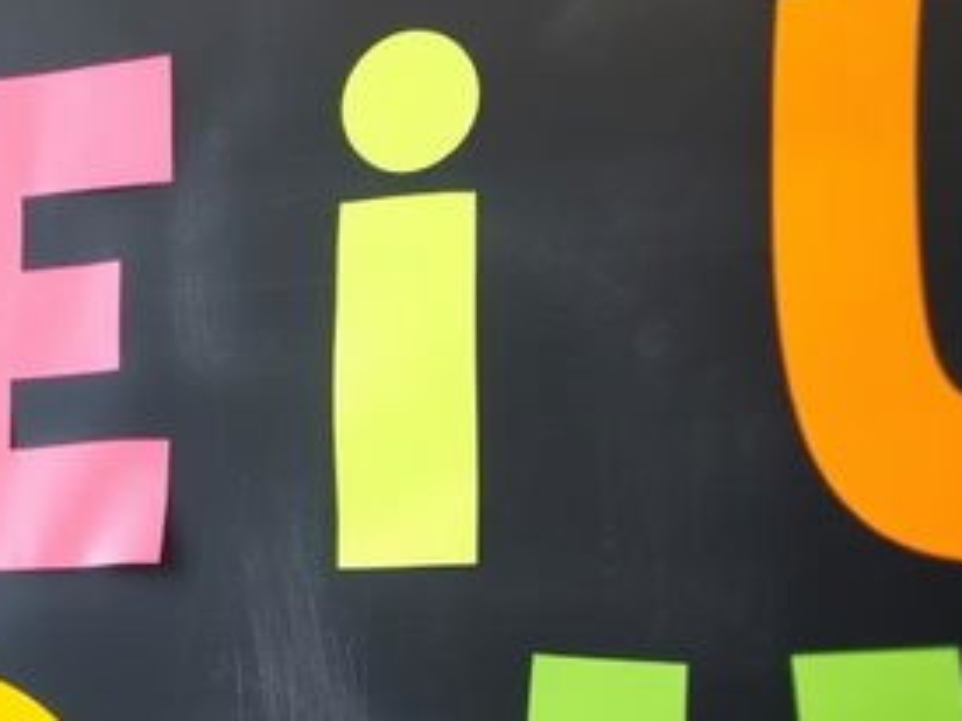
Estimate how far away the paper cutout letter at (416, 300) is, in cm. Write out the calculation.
Edges: (406, 30), (403, 569)
Actual size ~ 38.3 cm
Size in pixels = sqrt((406 - 403)**2 + (569 - 30)**2) = 539 px
Focal length ~ 2340 px
Distance from the camera = focal length * actual size / size in pixels = 2340 * 38.3 / 539 = 166.3 cm
